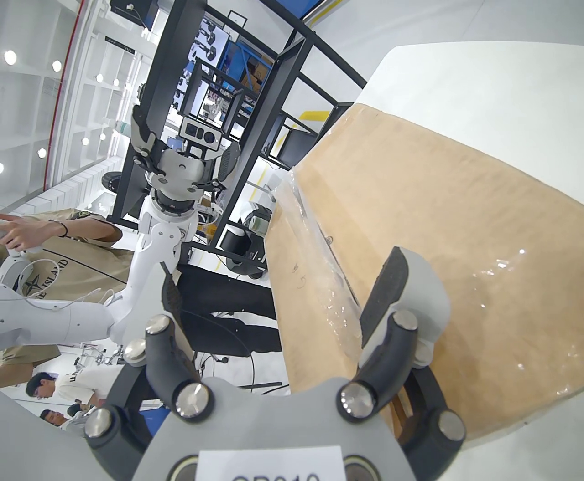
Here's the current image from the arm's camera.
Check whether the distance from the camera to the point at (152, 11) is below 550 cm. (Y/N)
Y
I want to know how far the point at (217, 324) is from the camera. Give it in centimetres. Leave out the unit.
83.2
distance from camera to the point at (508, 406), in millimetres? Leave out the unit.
91
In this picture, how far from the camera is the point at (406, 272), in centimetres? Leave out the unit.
8.1
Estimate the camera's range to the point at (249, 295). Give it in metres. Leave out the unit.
0.899
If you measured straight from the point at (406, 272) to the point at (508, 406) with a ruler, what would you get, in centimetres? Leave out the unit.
8.4
